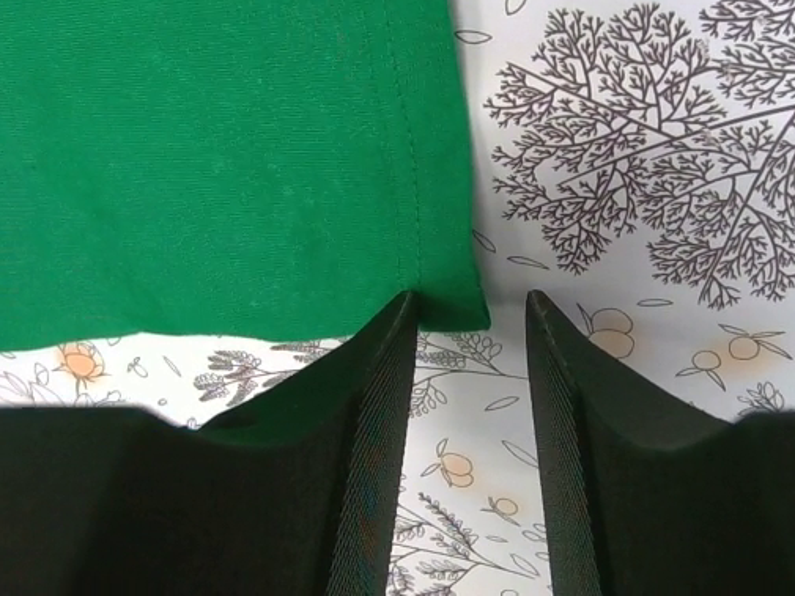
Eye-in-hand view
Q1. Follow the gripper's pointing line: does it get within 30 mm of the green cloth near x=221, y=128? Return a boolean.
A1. false

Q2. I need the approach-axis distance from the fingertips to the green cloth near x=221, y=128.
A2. roughly 3.3 cm

